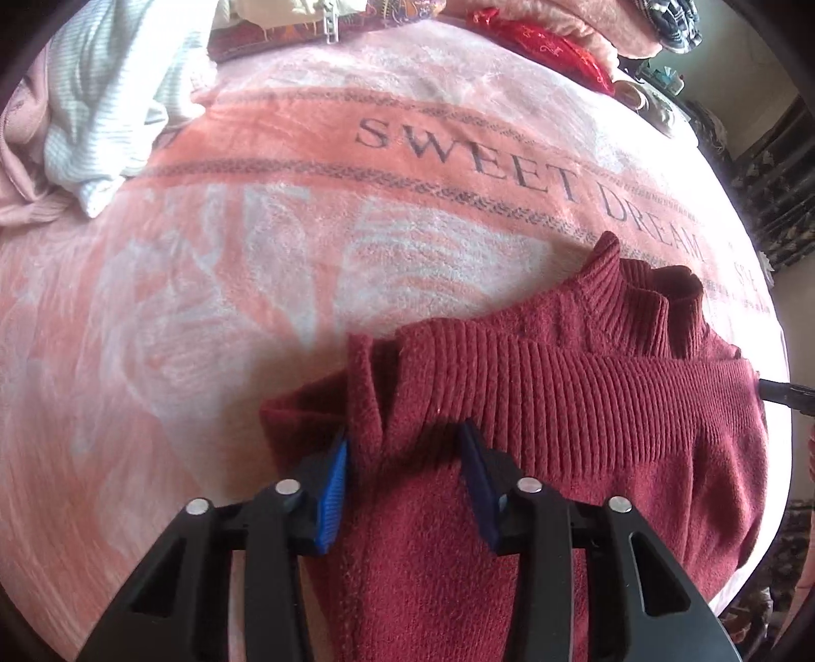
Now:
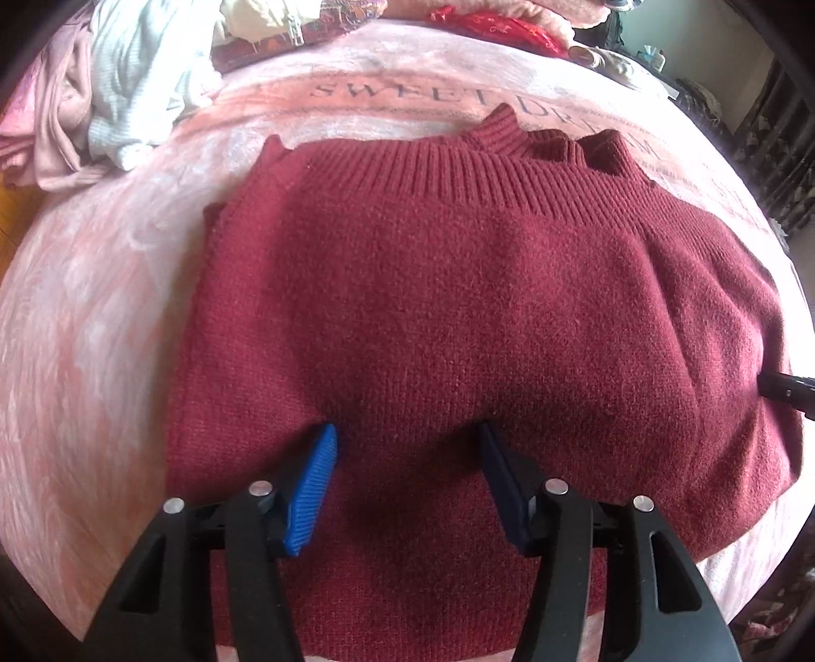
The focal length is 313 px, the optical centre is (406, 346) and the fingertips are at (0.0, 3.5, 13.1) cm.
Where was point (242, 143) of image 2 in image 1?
[267, 227]
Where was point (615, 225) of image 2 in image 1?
[682, 435]
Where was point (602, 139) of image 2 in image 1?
[685, 293]
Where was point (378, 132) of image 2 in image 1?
[470, 253]
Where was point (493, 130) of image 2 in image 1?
[600, 280]
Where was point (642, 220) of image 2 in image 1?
[702, 416]
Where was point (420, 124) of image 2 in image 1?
[515, 241]
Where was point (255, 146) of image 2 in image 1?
[291, 244]
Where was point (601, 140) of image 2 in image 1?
[683, 293]
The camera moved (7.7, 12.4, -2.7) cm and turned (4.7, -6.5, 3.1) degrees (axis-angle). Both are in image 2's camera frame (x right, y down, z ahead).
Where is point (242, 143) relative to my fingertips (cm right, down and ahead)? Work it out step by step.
Match in image 1: (267, 227)
Lens distortion: too large to triangulate
Depth ≈ 20.2 cm
Right of the camera ≈ -14.3 cm
Down from the camera ≈ -17.7 cm
Offset = (right, down, depth) − fingertips = (-14.3, -17.7, 20.2) − (0.0, 3.5, 13.1) = (-14.3, -21.2, 7.1) cm
Between the fingers? no
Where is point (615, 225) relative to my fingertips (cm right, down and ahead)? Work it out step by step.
Match in image 1: (682, 435)
Lens distortion: too large to triangulate
Depth ≈ 14.4 cm
Right of the camera ≈ 12.4 cm
Down from the camera ≈ -7.2 cm
Offset = (right, down, depth) − fingertips = (12.4, -7.2, 14.4) − (0.0, 3.5, 13.1) = (12.4, -10.7, 1.3) cm
Between the fingers? no
